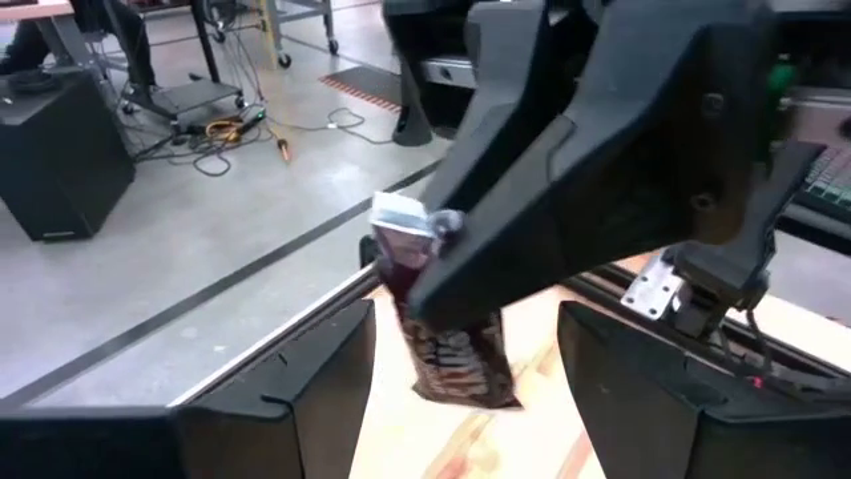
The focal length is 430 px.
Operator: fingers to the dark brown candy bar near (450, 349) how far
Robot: Approx. 1.3 cm.
